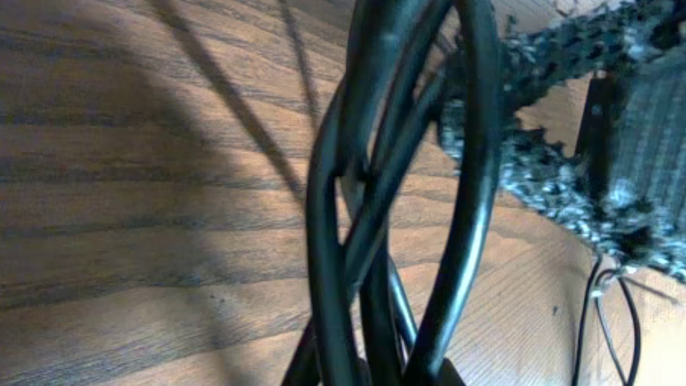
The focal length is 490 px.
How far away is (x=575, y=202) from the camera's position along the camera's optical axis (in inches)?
3.24

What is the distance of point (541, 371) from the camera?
337mm

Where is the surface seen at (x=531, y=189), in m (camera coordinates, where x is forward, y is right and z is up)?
(0.082, 0.033, 0.001)

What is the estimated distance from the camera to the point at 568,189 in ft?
0.265

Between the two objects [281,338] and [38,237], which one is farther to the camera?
[281,338]

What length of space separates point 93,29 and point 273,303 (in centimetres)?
7.5

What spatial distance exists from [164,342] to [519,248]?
232 mm

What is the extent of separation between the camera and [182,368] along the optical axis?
0.112 meters

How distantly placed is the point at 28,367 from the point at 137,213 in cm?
3.2

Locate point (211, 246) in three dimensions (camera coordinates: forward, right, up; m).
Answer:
(0.118, -0.030, -0.013)

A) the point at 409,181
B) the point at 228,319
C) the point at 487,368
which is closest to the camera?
the point at 228,319

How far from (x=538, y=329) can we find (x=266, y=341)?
256 mm

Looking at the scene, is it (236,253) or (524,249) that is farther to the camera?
(524,249)

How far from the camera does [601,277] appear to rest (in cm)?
48.2

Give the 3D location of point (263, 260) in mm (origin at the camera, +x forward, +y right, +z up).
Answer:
(130, -20, -18)

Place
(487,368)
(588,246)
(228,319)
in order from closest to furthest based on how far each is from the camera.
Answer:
1. (228,319)
2. (487,368)
3. (588,246)

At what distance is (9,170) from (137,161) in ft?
0.071

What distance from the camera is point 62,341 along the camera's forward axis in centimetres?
9.4

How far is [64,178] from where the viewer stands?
0.094 m

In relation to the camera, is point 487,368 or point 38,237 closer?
point 38,237

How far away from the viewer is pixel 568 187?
0.080m

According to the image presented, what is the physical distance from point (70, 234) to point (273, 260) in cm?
5.1

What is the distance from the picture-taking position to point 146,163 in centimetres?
10.5
